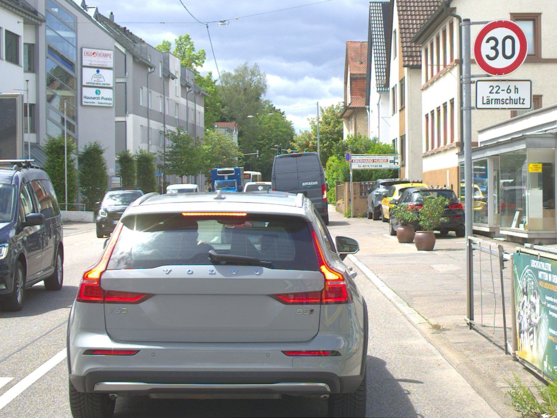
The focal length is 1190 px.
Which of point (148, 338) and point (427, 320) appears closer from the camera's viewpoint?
point (148, 338)

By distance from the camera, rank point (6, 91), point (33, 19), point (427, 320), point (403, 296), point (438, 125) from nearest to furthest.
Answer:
point (427, 320) < point (403, 296) < point (438, 125) < point (6, 91) < point (33, 19)

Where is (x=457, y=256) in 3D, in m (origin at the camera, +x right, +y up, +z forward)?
(3.81, -1.00, 25.36)

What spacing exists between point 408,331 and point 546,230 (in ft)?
47.4

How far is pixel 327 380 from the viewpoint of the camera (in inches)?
259

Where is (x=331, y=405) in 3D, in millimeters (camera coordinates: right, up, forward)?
(297, -1093, 6661)

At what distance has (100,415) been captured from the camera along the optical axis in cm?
719

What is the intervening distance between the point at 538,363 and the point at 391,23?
226 feet

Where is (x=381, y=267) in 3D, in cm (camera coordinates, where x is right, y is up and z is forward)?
(197, -110, 2273)

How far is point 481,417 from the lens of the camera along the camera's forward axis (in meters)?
8.06

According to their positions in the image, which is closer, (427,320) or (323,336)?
(323,336)

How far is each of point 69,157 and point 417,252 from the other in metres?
32.3

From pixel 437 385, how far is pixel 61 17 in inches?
2521

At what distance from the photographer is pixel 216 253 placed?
8654mm

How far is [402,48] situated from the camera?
64.6 metres

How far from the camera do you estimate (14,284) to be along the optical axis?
14.4 metres

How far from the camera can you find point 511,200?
120 feet

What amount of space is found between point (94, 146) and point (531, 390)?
5954 cm

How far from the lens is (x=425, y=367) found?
10.3 metres

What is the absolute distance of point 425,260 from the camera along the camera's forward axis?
81.0 feet

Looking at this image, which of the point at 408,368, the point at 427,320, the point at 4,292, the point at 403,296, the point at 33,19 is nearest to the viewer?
the point at 408,368

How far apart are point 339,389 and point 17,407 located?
2.82 meters
